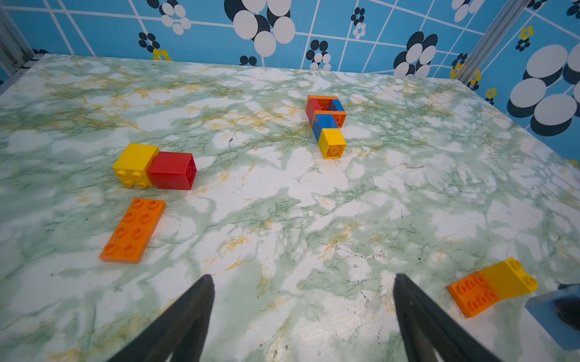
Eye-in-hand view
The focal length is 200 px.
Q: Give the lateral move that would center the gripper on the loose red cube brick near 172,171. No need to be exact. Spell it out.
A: left by one hundred fifty-four millimetres
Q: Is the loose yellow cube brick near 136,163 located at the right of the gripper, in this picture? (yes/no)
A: no
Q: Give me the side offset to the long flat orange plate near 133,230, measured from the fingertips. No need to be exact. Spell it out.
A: left by one hundred seventy-three millimetres
